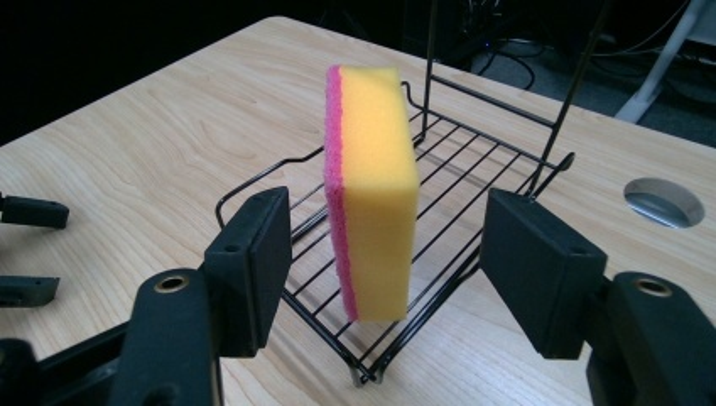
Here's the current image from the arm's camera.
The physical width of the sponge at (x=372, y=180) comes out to 2.8 cm.
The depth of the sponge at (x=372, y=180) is 11.1 cm.
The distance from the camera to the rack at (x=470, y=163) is 31.5 cm.
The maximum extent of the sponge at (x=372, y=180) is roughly 11.5 cm.
